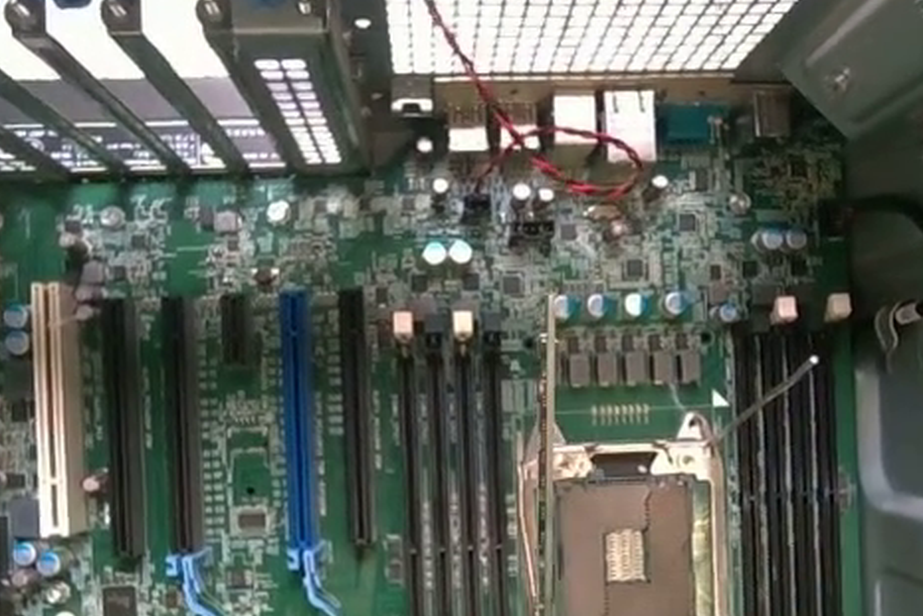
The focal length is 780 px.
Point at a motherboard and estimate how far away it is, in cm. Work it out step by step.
Position in the image: (327, 454)
Endpoints: (9, 528), (851, 453)
Size in the image = sqrt((851 - 9)^2 + (528 - 453)^2) = 845 px
Physical size ≈ 31.0 cm
Distance from the camera = focal length * physical size / size in the image = 780 * 31.0 / 845 = 28.6 cm
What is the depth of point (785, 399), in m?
0.29
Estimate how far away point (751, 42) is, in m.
0.24
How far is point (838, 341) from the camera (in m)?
0.29
